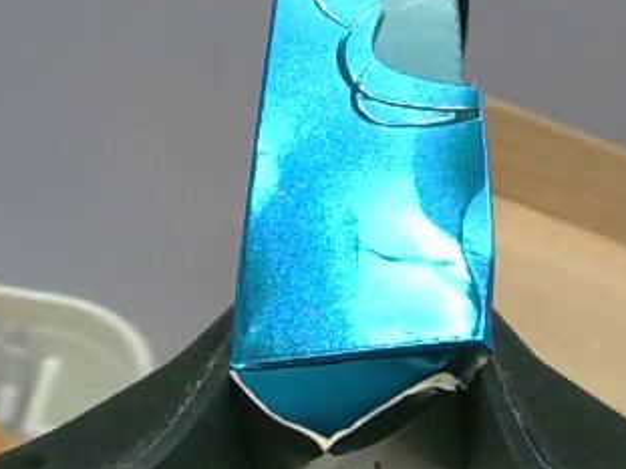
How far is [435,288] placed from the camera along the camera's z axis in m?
0.11

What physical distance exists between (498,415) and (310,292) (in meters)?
0.04

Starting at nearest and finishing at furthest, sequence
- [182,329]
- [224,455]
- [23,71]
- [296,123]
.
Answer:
1. [224,455]
2. [296,123]
3. [23,71]
4. [182,329]

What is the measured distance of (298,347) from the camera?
0.11 meters

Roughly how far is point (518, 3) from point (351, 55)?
0.48 metres

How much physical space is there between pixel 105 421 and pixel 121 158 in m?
0.69

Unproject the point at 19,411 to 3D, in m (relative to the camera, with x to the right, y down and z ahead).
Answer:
(-0.250, 0.151, 0.709)

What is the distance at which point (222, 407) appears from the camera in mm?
100

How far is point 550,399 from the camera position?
9.0cm

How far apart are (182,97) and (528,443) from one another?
66.6cm

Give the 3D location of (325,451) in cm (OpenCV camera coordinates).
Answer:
(0.2, 3.1, 11.3)

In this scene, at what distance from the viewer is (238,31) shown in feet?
2.20

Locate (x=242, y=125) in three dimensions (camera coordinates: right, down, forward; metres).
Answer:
(-0.061, -0.096, 0.704)

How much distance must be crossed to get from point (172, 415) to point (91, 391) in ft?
2.11

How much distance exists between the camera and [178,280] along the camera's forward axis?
2.590ft

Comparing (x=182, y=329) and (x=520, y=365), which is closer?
(x=520, y=365)

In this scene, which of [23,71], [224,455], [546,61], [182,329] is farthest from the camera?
[182,329]

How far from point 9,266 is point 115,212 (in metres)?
0.15

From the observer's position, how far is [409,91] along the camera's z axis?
13.7 cm

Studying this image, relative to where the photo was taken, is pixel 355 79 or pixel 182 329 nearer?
pixel 355 79

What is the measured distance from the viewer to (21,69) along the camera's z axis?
75.6 centimetres

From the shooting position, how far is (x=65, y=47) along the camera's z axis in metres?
0.73

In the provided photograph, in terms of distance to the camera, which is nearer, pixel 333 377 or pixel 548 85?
pixel 333 377
